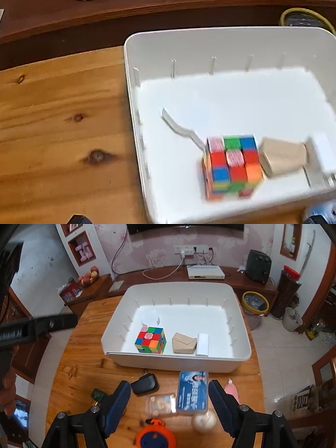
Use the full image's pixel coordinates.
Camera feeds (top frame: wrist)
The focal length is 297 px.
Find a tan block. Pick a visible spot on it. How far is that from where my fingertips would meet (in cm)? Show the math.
Where the fingertips would meet: at (194, 217), depth ≈ 13.1 cm
Tan block: at (283, 157), depth ≈ 34.7 cm
Ahead = object depth - fingertip depth = 34.7 - 13.1 = 21.6 cm
Right of the fingertips ≈ 10.7 cm
Down from the fingertips ≈ -1.4 cm
Total distance = sqrt(ahead^2 + right^2 + down^2) = sqrt(21.6^2 + 10.7^2 + (-1.4)^2) = 24.1 cm
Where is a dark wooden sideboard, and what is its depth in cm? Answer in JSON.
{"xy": [146, 6], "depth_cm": 96.6}
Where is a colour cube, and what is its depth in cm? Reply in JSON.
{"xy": [233, 167], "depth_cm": 30.1}
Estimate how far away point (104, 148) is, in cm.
35.9
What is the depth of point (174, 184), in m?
0.341
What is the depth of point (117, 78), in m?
0.417
